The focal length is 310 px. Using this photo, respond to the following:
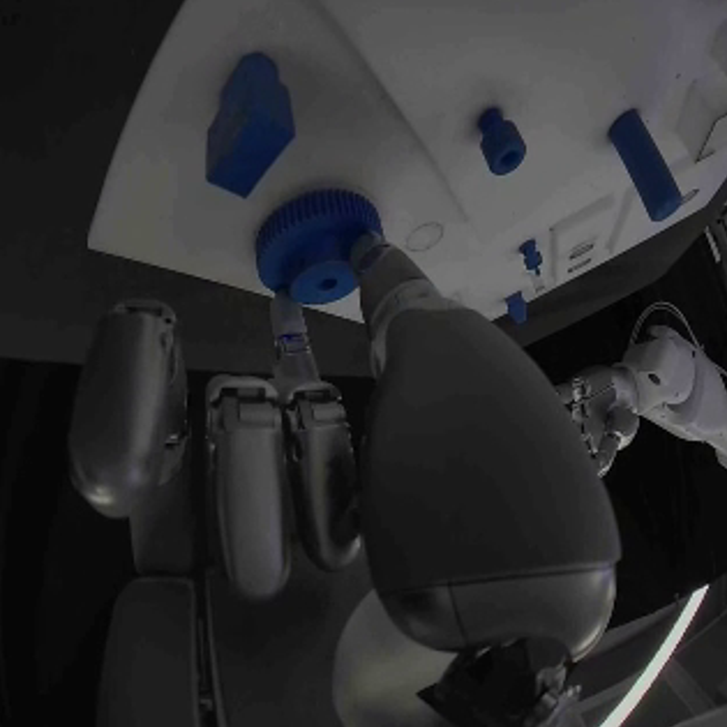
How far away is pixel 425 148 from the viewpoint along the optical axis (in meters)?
0.09

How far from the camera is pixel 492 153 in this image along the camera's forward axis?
82mm

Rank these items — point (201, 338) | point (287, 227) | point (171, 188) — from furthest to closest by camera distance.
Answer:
1. point (201, 338)
2. point (287, 227)
3. point (171, 188)

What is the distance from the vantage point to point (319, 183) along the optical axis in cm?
11.3

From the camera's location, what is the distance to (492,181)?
0.376ft

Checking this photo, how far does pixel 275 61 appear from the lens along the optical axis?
6.6cm

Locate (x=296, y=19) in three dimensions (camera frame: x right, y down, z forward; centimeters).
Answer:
(-1.7, -6.9, 5.8)

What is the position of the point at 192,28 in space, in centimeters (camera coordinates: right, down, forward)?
(-4.2, -6.5, 5.1)

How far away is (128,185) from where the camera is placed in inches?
3.22

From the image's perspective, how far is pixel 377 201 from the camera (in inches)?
5.18

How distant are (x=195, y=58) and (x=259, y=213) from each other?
0.200ft

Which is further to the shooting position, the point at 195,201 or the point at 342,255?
the point at 342,255

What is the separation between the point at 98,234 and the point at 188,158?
2.02 inches

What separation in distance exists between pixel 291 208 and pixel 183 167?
4.3cm

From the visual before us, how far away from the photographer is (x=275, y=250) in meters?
0.12

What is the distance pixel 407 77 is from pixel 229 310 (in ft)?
0.52

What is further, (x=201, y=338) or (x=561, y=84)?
(x=201, y=338)

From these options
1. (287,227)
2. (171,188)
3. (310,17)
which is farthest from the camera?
(287,227)

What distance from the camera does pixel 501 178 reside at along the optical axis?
0.11m

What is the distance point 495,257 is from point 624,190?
0.367 ft

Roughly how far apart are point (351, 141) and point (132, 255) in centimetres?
10.1

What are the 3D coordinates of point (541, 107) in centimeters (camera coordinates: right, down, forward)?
(6.1, -7.0, 8.1)

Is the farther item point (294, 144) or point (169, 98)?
point (294, 144)
